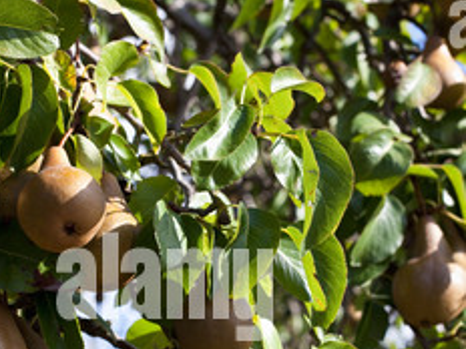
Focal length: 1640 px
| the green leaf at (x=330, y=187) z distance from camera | 1.134 m |
